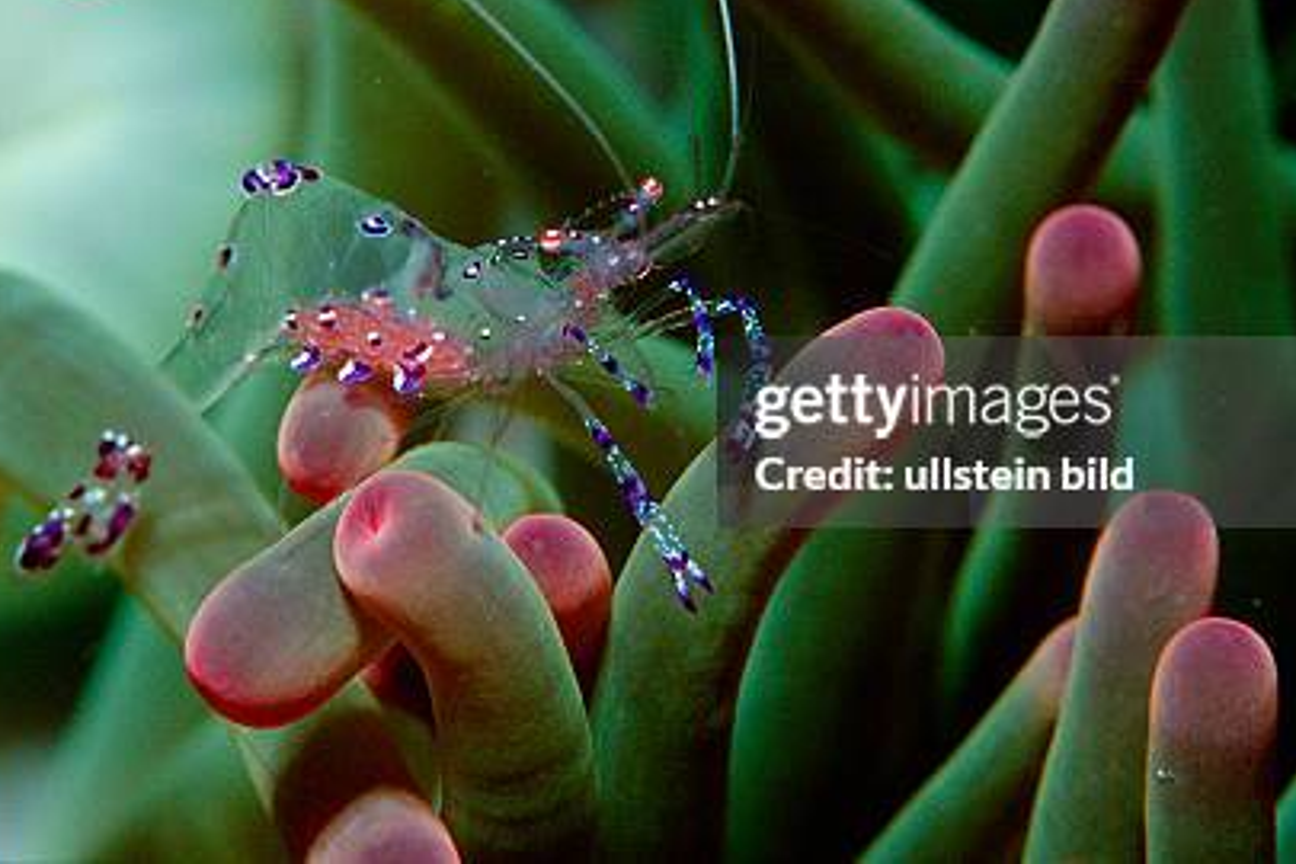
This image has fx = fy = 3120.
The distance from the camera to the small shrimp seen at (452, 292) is 84 millimetres.
